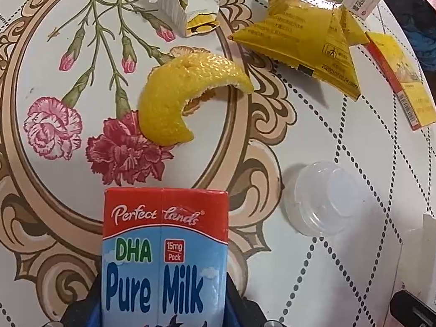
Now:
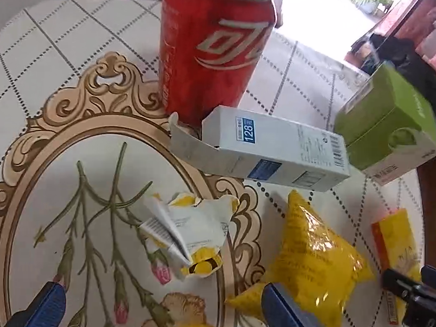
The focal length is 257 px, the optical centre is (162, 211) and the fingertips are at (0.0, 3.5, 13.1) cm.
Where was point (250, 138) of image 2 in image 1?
out of view
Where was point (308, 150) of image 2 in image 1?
out of view
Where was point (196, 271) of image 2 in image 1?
[198, 31]
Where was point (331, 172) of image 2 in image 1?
out of view
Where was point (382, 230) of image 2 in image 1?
[373, 39]
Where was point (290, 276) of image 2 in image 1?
[281, 25]
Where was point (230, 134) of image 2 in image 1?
out of view
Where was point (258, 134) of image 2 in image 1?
out of view
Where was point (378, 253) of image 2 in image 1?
[375, 57]
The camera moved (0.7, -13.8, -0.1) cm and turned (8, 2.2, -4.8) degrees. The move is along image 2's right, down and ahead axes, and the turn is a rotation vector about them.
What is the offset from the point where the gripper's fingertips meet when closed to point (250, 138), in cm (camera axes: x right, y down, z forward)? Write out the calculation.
Same point in image 1: out of view, so can't triangulate
Depth ≈ 15.0 cm
Right of the camera ≈ 5.5 cm
Down from the camera ≈ -4.6 cm
From the fingertips = (right, down, depth) - fingertips = (5.5, -4.6, 15.0) - (0.0, 3.5, 13.1) = (5.5, -8.1, 1.9) cm
Between the fingers? no
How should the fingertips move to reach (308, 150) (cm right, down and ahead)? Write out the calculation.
Same point in image 1: out of view, so can't triangulate
Depth ≈ 15.2 cm
Right of the camera ≈ 10.0 cm
Down from the camera ≈ -4.1 cm
From the fingertips = (right, down, depth) - fingertips = (10.0, -4.1, 15.2) - (0.0, 3.5, 13.1) = (10.0, -7.6, 2.1) cm
Between the fingers? no
